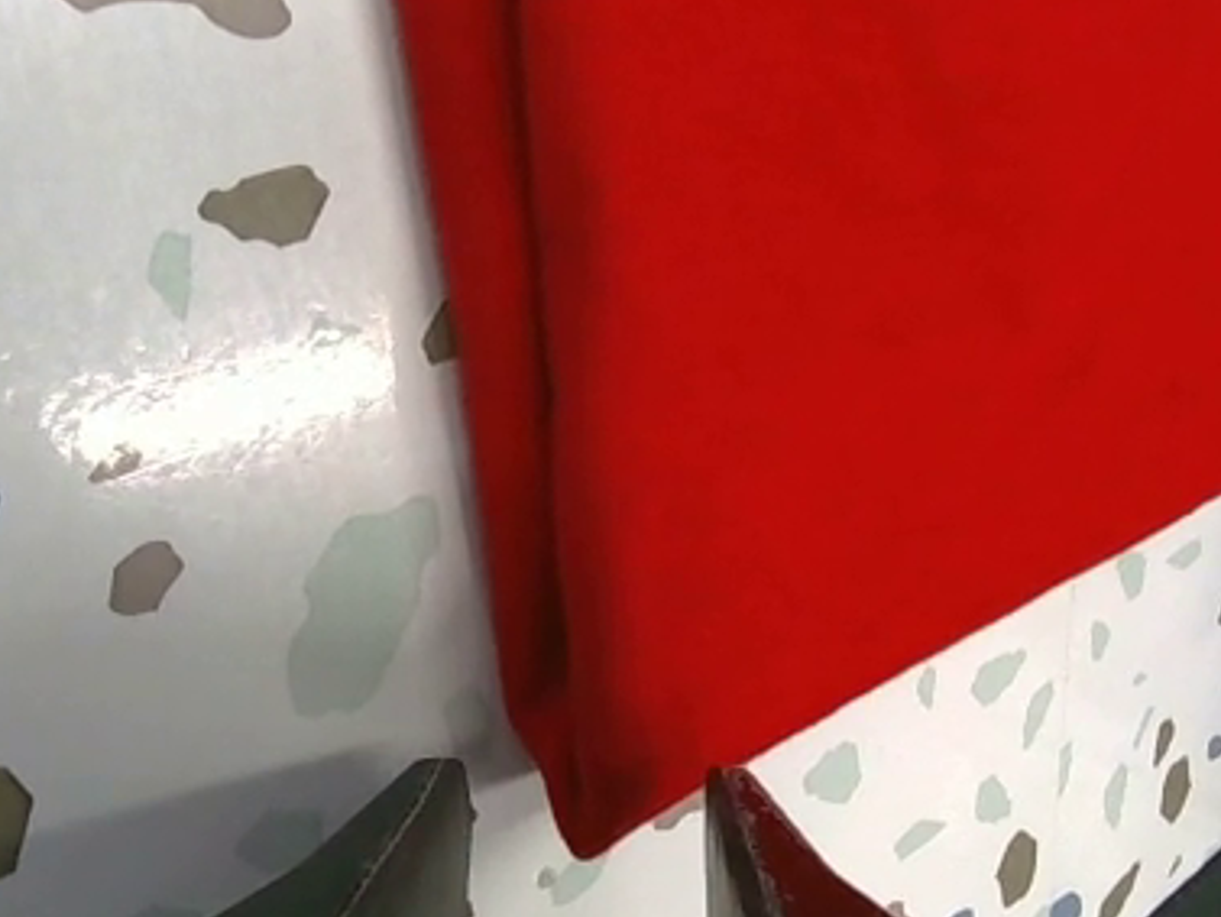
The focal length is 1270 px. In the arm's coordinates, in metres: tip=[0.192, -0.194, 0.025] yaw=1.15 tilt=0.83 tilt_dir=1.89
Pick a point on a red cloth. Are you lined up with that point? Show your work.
Red cloth: at (914, 160)
Spot straight below the gripper: (512, 743)
Error right in the image ≈ 0.064 m
Error up in the image ≈ 0.070 m
Image right, in the arm's axes = (cos(yaw), sin(yaw)) = (cos(1.15), sin(1.15)) = (0.408, 0.913)
Image up, in the arm's axes = (-sin(yaw), cos(yaw)) = (-0.913, 0.408)
Move = error right × image right + error up × image up = 0.064 × (0.408, 0.913) + 0.070 × (-0.913, 0.408) = (-0.038, 0.087) m
New position = tip + move = (0.192, -0.194) + (-0.038, 0.087) = (0.154, -0.107) m
Length of the move = √((-0.038)² + 0.087²) = 0.095 m
Lined up (within 0.02 m)? 0.095 ≥ 0.02, so no
